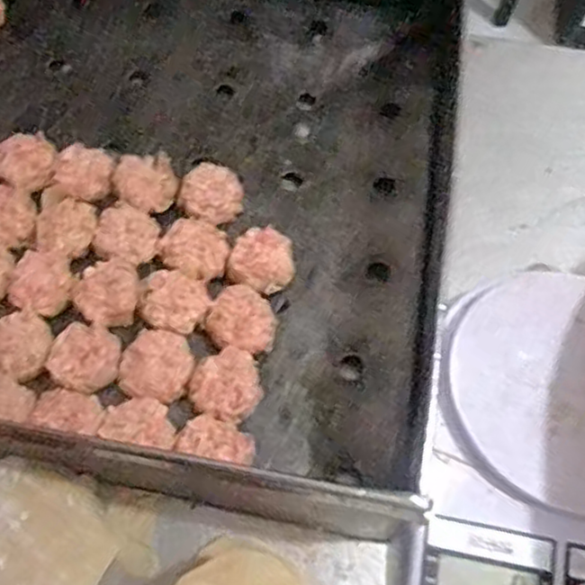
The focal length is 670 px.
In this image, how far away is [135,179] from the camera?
17.55 inches

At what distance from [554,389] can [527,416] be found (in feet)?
0.076

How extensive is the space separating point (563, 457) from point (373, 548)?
0.116 m

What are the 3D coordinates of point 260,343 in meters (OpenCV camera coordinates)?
(-0.020, 0.030, 0.404)

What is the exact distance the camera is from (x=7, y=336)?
0.392 meters

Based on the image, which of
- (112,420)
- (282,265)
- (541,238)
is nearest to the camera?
(112,420)

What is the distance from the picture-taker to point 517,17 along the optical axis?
5.225 ft

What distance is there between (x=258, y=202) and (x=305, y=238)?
4.4 centimetres

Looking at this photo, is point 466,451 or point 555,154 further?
point 555,154

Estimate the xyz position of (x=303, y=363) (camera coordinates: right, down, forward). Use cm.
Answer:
(0.6, 4.3, 42.2)

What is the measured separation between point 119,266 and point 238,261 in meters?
0.077

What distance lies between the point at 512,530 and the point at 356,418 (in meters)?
0.099

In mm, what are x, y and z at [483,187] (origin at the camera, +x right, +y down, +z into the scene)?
(134, -75, 485)

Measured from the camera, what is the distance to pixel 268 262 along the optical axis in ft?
1.395

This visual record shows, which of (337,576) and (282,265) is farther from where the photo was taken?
(282,265)

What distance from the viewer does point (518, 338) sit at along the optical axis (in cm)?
40.9

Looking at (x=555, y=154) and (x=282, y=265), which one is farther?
(x=555, y=154)

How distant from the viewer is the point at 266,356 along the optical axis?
41.8 cm

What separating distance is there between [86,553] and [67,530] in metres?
0.016

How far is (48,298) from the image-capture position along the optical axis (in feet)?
1.347

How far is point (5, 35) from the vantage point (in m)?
0.503

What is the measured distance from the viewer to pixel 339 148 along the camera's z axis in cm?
48.6

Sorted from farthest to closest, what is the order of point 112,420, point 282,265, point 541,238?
point 541,238
point 282,265
point 112,420
